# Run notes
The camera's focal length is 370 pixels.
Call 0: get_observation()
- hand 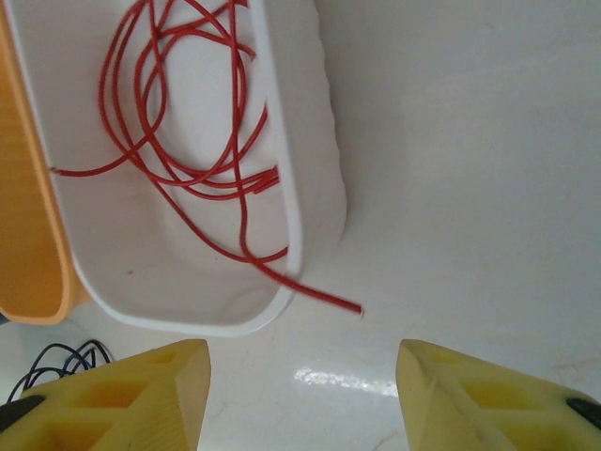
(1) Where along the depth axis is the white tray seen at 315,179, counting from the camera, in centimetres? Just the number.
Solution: 13.9
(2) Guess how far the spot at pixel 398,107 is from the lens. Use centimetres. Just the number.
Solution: 16.1
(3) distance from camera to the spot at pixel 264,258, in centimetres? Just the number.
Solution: 21.4
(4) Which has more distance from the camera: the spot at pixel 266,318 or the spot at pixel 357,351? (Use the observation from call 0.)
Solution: spot at pixel 357,351
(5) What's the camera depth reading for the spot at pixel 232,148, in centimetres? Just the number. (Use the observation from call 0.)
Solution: 20.7
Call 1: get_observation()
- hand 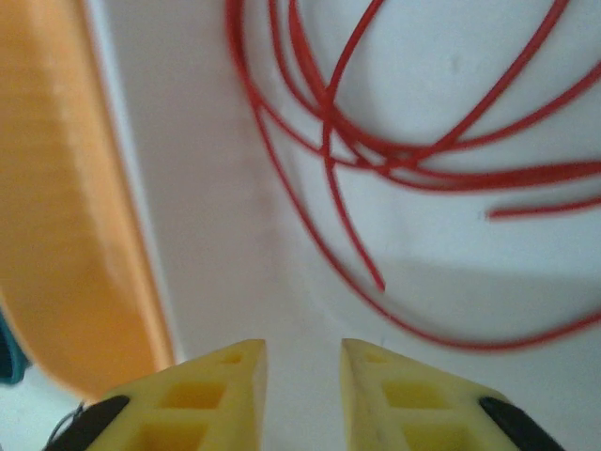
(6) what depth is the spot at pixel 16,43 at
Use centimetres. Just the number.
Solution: 21.2
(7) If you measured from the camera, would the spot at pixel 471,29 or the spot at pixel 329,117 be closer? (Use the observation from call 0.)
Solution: spot at pixel 471,29
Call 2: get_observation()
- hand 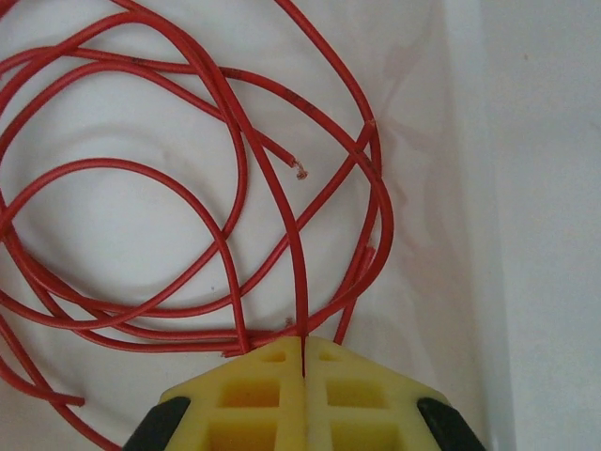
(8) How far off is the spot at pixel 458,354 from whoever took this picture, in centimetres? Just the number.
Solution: 13.2
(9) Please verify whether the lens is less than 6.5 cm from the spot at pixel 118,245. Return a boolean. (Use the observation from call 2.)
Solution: False
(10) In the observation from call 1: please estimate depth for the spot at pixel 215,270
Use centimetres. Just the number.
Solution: 12.8
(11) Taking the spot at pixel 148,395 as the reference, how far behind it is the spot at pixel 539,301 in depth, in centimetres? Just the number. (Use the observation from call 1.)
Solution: 5.2
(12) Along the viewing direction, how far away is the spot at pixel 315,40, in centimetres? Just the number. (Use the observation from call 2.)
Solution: 11.2
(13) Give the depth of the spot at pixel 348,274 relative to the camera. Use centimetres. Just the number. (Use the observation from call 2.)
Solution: 12.5
